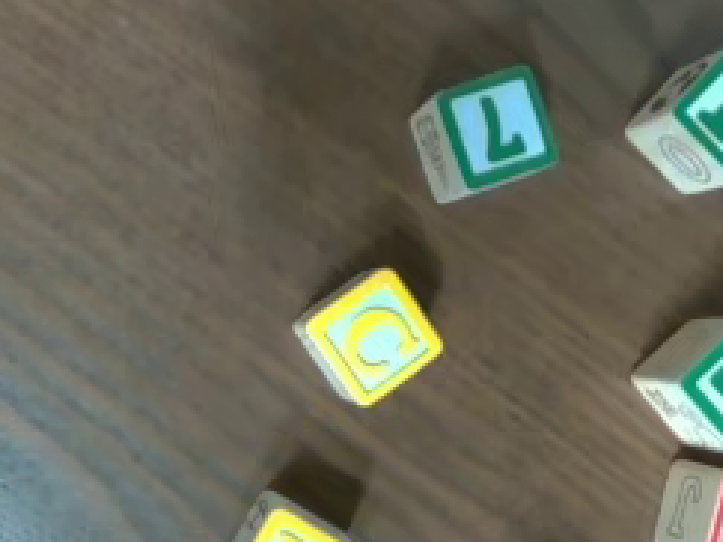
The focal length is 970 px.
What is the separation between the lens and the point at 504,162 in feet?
0.95

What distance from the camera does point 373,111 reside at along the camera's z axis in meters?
0.32

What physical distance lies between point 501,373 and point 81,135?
0.501 feet

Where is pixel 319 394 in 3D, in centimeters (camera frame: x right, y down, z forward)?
(-1.4, 3.9, 30.4)

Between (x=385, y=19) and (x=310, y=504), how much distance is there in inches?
6.15

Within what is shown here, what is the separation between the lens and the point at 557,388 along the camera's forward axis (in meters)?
0.32

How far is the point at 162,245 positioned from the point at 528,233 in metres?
0.12

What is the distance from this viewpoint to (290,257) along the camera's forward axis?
0.31 meters

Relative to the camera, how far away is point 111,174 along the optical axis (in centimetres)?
29.5

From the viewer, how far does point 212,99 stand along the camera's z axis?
0.30 metres

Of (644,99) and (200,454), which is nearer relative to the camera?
(200,454)

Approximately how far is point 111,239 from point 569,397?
154 mm

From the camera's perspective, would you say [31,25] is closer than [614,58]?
Yes

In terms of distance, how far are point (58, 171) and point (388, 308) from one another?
4.33 inches

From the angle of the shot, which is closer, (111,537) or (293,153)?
(111,537)

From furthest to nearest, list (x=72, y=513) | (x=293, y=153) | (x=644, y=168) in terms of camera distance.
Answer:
1. (x=644, y=168)
2. (x=293, y=153)
3. (x=72, y=513)

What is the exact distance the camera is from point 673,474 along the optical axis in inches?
12.82

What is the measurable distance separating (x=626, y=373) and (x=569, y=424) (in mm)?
25

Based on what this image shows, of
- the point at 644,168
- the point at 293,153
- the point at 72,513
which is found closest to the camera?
the point at 72,513

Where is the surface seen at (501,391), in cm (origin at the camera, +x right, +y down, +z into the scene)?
(4.3, 3.9, 31.7)

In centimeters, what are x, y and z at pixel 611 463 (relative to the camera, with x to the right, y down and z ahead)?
(7.9, 6.2, 32.3)

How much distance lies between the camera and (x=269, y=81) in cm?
30.8

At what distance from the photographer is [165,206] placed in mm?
298
